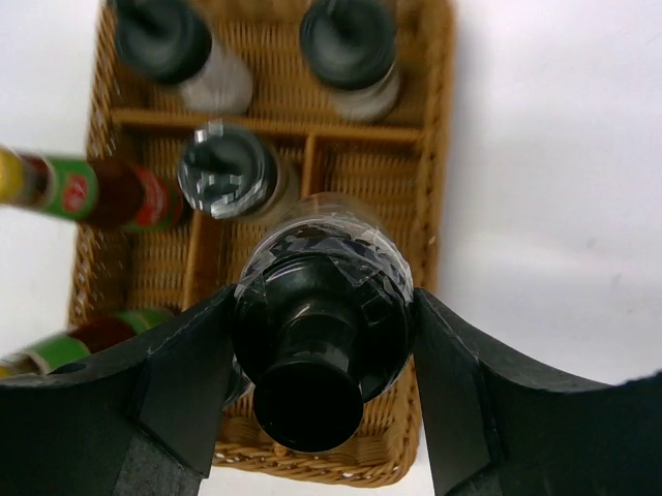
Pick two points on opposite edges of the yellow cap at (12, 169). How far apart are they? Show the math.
True size ≈ 2.4 cm
Opposite edges: (12, 153), (12, 200)
Size in pixels = 200 - 153 = 47 px
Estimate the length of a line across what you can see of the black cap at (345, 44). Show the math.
True size ≈ 6.0 cm
Opposite edges: (300, 44), (394, 44)
Size in pixels = 394 - 300 = 94 px
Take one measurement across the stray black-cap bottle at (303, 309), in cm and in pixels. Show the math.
True size ≈ 5.9 cm
Opposite edges: (246, 265), (394, 381)
Size in pixels = √((394 - 246)² + (381 - 265)²) = 188 px
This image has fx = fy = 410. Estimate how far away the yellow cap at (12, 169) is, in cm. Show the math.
Depth = focal length × true size / size in pixels = 410 × 2.4 / 47 = 20.9 cm
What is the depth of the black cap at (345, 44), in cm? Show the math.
Depth = focal length × true size / size in pixels = 410 × 6.0 / 94 = 26.2 cm
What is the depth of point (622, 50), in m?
0.345
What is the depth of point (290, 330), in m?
0.108
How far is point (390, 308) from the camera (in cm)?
12.1
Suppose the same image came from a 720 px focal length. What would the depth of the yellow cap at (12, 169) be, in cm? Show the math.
Depth = focal length × true size / size in pixels = 720 × 2.4 / 47 = 36.8 cm
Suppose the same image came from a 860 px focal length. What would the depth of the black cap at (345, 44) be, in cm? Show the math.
Depth = focal length × true size / size in pixels = 860 × 6.0 / 94 = 54.9 cm
